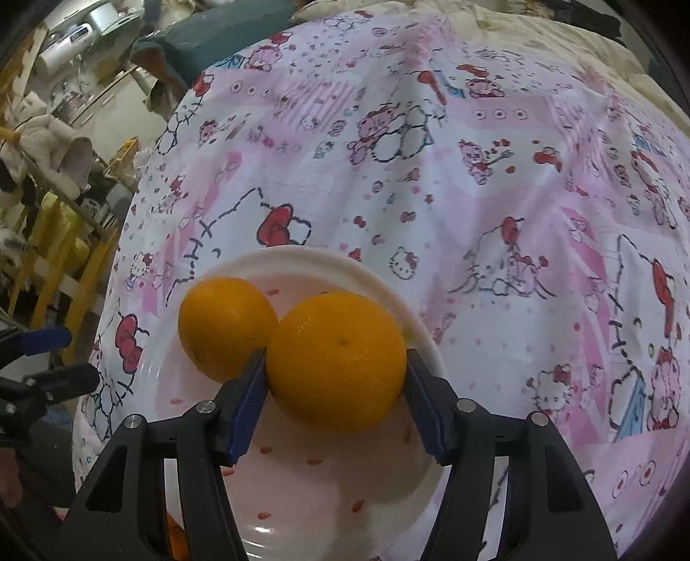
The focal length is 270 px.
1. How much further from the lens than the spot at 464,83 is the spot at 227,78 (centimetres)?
Along the depth axis, the spot at 227,78 lies beyond the spot at 464,83 by 3.3 cm.
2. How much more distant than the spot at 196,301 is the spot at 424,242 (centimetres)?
From the viewpoint, the spot at 424,242 is farther than the spot at 196,301 by approximately 3.0 cm.
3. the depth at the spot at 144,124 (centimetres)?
As far as I can tell, the spot at 144,124 is 155.0 cm from the camera.
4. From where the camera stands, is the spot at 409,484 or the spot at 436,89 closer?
Out of the spot at 409,484 and the spot at 436,89, closest to the camera is the spot at 409,484.
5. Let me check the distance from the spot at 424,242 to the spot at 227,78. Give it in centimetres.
In the real scene, the spot at 424,242 and the spot at 227,78 are separated by 33.7 cm, point to point.
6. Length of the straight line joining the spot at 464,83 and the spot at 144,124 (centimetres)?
The 3D distance between the spot at 464,83 and the spot at 144,124 comes to 254.4 cm.
